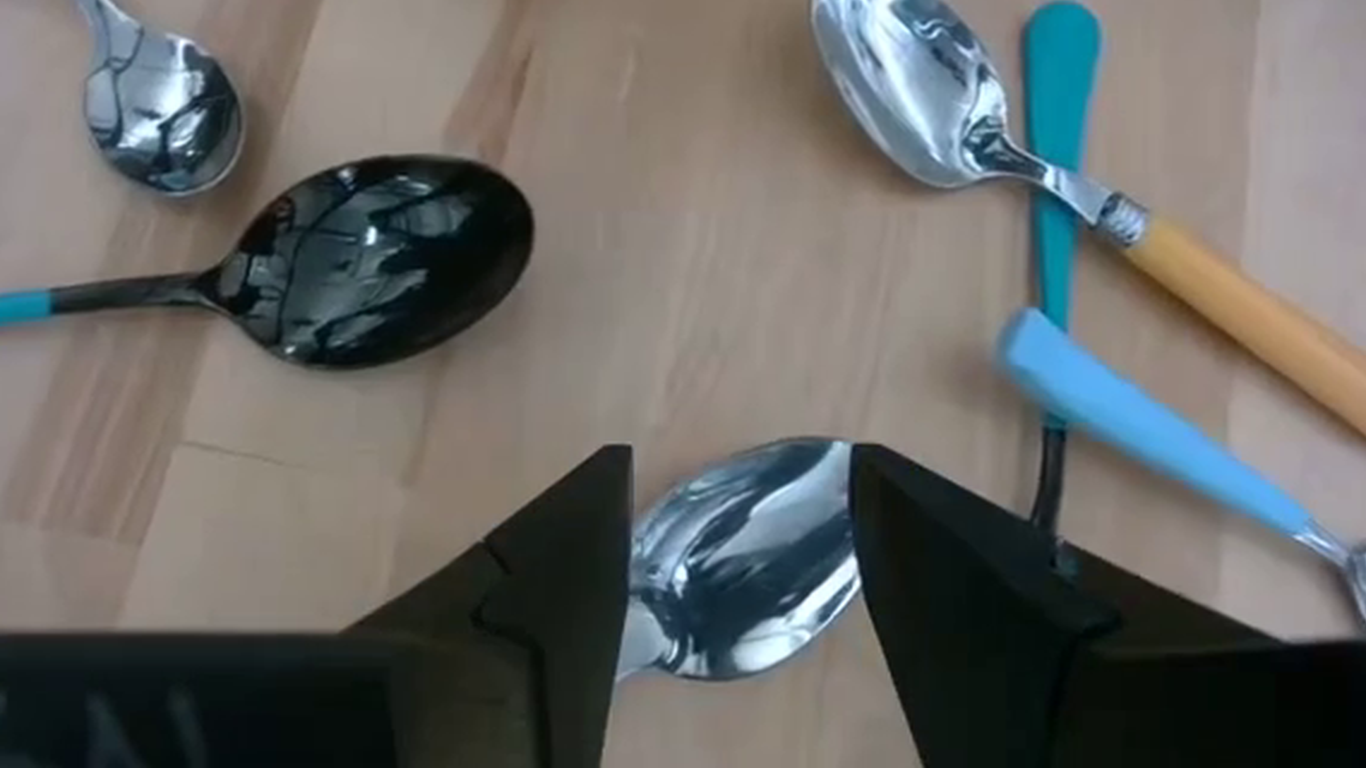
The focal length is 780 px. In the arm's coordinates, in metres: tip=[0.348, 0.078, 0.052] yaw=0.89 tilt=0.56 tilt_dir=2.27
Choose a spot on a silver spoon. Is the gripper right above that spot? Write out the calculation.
Silver spoon: at (743, 572)
Where the gripper would land: (689, 478)
Error right in the image: about 0.009 m
Error up in the image: about -0.018 m
Image right, in the arm's axes = (cos(yaw), sin(yaw)) = (cos(0.89), sin(0.89)) = (0.629, 0.777)
Image up, in the arm's axes = (-sin(yaw), cos(yaw)) = (-0.777, 0.629)
Move = error right * image right + error up * image up = 0.009 * (0.629, 0.777) + (-0.018) * (-0.777, 0.629) = (0.020, -0.004) m
Target = tip + move = (0.348, 0.078) + (0.020, -0.004) = (0.368, 0.074) m
Length of the move = sqrt(0.020^2 + (-0.004)^2) = 0.02040 m
Lined up (within 0.02 m)? 0.02040 >= 0.02, so no
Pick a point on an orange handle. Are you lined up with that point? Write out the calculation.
Orange handle: at (1350, 382)
Where the gripper would land: (689, 478)
Error right in the image: about 0.166 m
Error up in the image: about 0.024 m
Image right, in the arm's axes = (cos(yaw), sin(yaw)) = (cos(0.89), sin(0.89)) = (0.629, 0.777)
Image up, in the arm's axes = (-sin(yaw), cos(yaw)) = (-0.777, 0.629)
Move = error right * image right + error up * image up = 0.166 * (0.629, 0.777) + 0.024 * (-0.777, 0.629) = (0.086, 0.144) m
Target = tip + move = (0.348, 0.078) + (0.086, 0.144) = (0.434, 0.222) m
Length of the move = sqrt(0.086^2 + 0.144^2) = 0.168 m
Lined up (within 0.02 m)? 0.168 >= 0.02, so no
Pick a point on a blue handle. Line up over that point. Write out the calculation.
Blue handle: at (1069, 382)
Where the gripper would land: (689, 478)
Error right in the image: about 0.082 m
Error up in the image: about 0.020 m
Image right, in the arm's axes = (cos(yaw), sin(yaw)) = (cos(0.89), sin(0.89)) = (0.629, 0.777)
Image up, in the arm's axes = (-sin(yaw), cos(yaw)) = (-0.777, 0.629)
Move = error right * image right + error up * image up = 0.082 * (0.629, 0.777) + 0.020 * (-0.777, 0.629) = (0.036, 0.076) m
Target = tip + move = (0.348, 0.078) + (0.036, 0.076) = (0.384, 0.154) m
Length of the move = sqrt(0.036^2 + 0.076^2) = 0.084 m
Already lined up (within 0.02 m)? 0.084 >= 0.02, so no
